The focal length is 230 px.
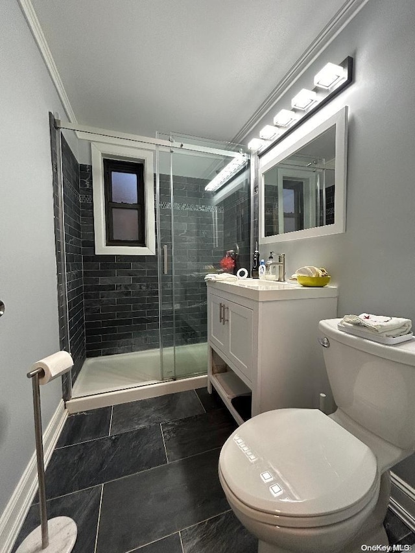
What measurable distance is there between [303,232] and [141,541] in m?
1.77

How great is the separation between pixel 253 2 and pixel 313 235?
128 centimetres

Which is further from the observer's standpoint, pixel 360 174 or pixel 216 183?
pixel 216 183

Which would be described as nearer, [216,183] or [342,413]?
[342,413]

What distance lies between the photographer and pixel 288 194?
5.67ft

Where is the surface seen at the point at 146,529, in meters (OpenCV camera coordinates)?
(-0.25, 1.04, 0.93)

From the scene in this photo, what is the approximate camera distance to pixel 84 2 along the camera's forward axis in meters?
1.18

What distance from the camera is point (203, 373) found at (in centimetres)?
207

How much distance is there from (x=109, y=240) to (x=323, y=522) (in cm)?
280

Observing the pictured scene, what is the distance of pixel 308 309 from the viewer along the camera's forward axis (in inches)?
49.0

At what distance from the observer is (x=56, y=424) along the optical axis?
1.46m

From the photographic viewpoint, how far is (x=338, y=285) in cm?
130

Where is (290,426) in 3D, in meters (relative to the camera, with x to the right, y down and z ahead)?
(0.32, 0.57, 0.86)

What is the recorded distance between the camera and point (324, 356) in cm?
101

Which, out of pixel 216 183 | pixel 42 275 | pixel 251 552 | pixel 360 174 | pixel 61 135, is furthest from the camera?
pixel 216 183

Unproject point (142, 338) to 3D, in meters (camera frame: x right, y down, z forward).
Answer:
(-0.80, 0.77, 2.80)

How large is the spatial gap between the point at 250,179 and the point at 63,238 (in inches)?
68.7

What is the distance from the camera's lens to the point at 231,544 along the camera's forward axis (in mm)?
887

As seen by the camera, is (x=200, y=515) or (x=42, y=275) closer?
(x=200, y=515)

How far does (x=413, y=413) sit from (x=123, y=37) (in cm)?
229

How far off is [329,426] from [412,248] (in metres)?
0.80

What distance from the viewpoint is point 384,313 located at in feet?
3.50

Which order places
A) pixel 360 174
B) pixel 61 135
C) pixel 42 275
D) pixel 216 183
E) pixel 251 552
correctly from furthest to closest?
pixel 216 183 > pixel 61 135 > pixel 42 275 > pixel 360 174 > pixel 251 552
